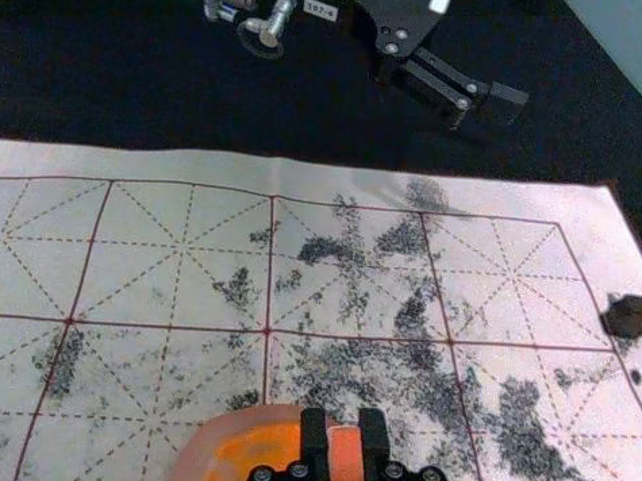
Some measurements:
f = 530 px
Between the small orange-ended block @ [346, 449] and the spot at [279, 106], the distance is 30.5 centimeters.
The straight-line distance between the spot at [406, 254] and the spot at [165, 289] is 14.2 centimeters.
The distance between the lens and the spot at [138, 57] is 42.7 centimeters.
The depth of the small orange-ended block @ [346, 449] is 15.2 centimeters.
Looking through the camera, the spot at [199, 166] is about 34.8 centimeters away.
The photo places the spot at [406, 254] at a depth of 32.4 centimeters.
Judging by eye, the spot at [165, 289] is 28.2 centimeters from the camera.
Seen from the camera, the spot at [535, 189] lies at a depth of 38.7 centimeters.
